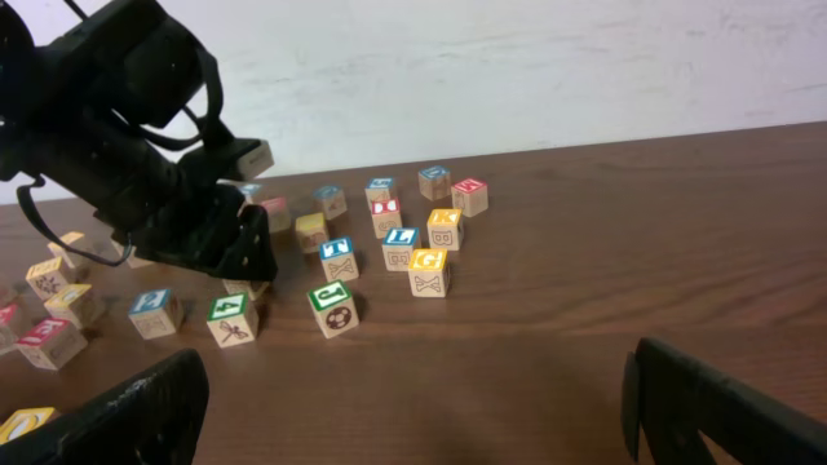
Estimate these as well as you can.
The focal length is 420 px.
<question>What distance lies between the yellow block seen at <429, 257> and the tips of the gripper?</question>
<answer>10.3 inches</answer>
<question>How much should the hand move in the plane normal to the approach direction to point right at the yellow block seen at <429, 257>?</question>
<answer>right 0.6 inches, down 3.8 inches</answer>
